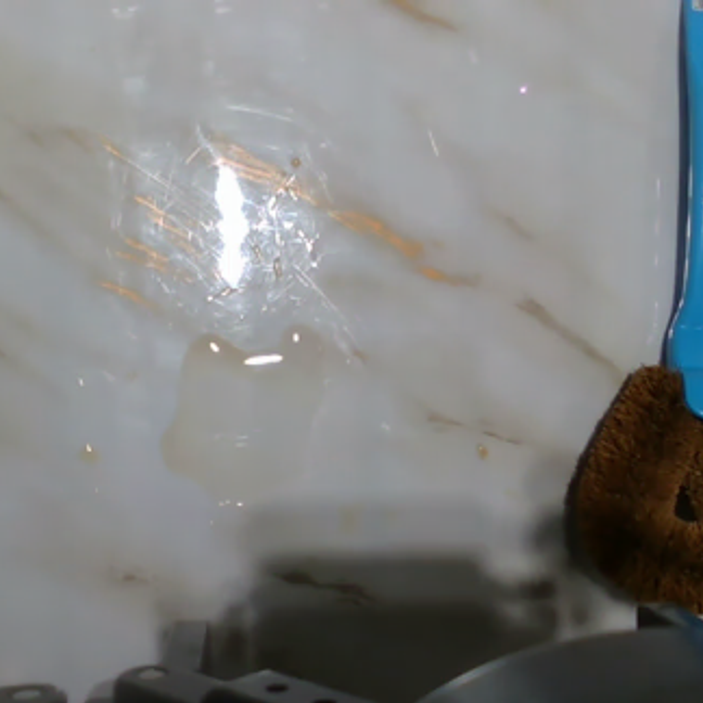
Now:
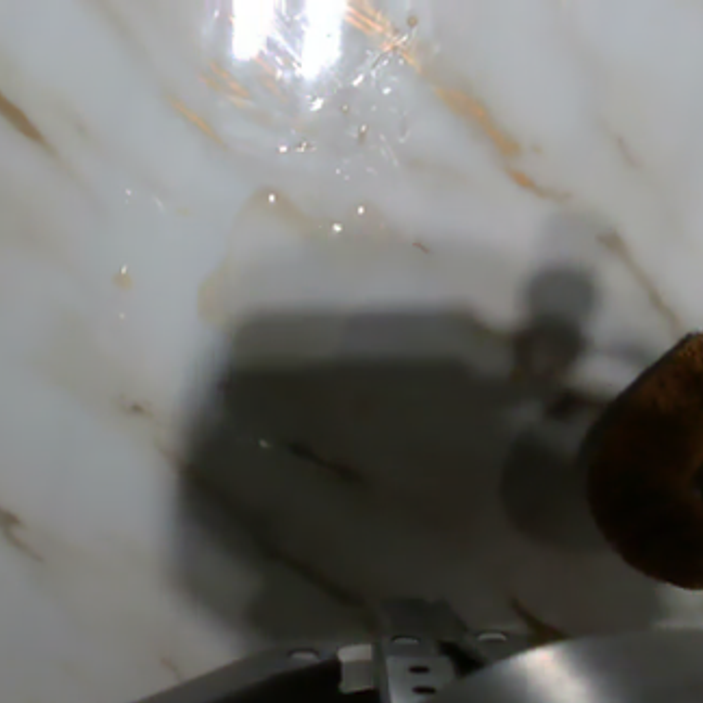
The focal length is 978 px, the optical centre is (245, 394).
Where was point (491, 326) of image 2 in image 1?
[445, 412]
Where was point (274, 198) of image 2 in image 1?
[215, 345]
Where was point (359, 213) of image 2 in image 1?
[294, 340]
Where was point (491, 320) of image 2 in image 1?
[444, 406]
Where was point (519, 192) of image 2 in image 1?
[433, 284]
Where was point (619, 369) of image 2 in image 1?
[577, 423]
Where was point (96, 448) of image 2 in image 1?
[98, 627]
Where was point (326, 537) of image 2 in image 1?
[346, 661]
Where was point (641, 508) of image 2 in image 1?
[639, 547]
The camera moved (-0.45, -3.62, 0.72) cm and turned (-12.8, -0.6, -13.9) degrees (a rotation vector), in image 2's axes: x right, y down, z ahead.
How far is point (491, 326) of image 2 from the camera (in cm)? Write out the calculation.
Match in image 1: (445, 412)
Lens distortion: small
With the camera's turn undone = (445, 412) rotated by (12.8, 0.6, 13.9) degrees = (475, 243)
Shift in y = 243 - 326 = -83 px
Pixels from centre = 243 - 394 = -151 px
Depth = (focal length * move down - pixels from centre * move ahead) / shift = (978 * (-3.62) - (-151) * 0.72) / (-83) = (-3540.36 - (-108.72)) / (-83) = -3431.64 / (-83) = 41.3 cm
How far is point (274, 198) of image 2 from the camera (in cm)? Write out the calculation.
Match in image 1: (215, 345)
Lens distortion: small
With the camera's turn undone = (215, 345) rotated by (12.8, 0.6, 13.9) degrees = (265, 117)
Shift in y = 117 - 198 = -81 px
Pixels from centre = 117 - 394 = -277 px
Depth = (focal length * move down - pixels from centre * move ahead) / shift = (978 * (-3.62) - (-277) * 0.72) / (-81) = (-3540.36 - (-199.44)) / (-81) = -3340.92 / (-81) = 41.2 cm
